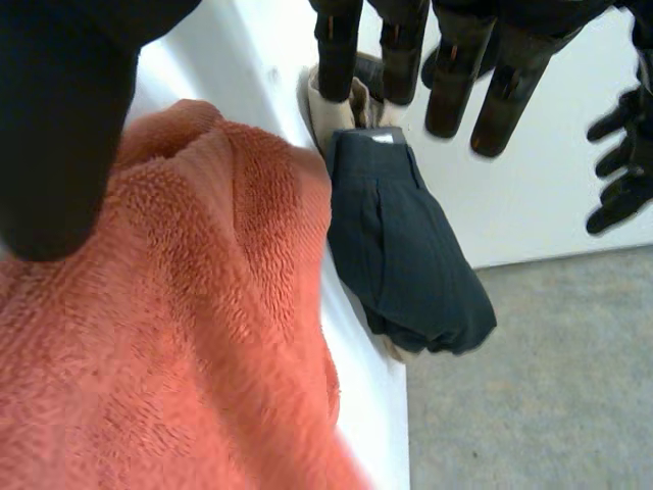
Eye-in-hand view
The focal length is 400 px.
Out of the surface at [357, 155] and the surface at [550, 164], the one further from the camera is the surface at [550, 164].
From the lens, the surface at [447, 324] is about 42.6 cm away.
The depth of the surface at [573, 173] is 67.9 cm.
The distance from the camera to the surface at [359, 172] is 37.3 cm.
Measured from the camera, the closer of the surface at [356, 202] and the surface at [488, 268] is the surface at [356, 202].
